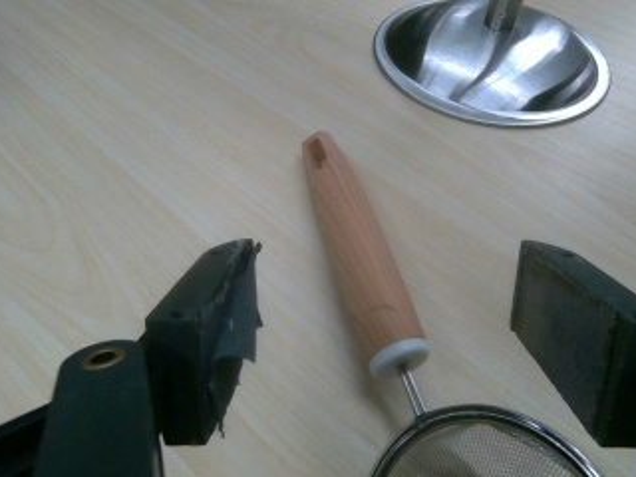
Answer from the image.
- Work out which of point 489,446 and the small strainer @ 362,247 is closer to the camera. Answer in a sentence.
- It looks like point 489,446 is nearer.
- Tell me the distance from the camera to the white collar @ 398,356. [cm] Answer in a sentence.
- It's 14.0 cm away.
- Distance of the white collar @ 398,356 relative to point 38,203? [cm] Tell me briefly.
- Best guess: 17.4 cm.
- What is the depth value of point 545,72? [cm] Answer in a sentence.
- It's roughly 24.9 cm from the lens.
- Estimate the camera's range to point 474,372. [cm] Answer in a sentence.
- Point 474,372 sits about 15.2 cm away.
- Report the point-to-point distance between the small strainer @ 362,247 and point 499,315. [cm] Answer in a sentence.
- I get 6.0 cm.
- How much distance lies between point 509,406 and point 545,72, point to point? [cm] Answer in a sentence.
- The distance is about 20.2 cm.
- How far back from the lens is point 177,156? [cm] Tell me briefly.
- Around 21.9 cm.
